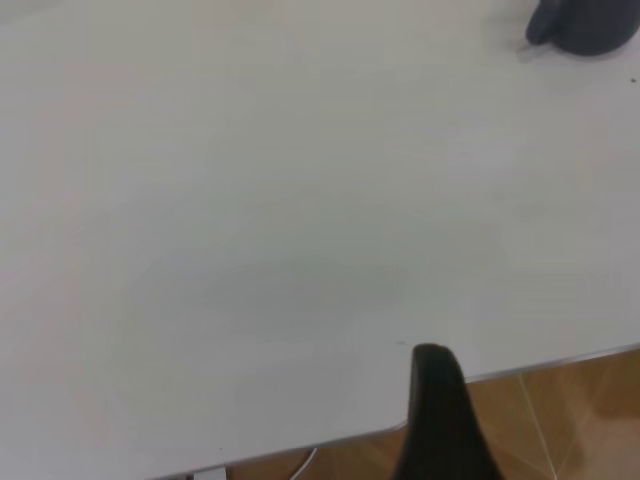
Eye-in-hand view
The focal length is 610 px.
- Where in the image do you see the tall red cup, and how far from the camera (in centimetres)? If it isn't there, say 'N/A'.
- N/A
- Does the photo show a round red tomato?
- No
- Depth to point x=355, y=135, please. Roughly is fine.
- ~58 centimetres
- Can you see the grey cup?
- Yes
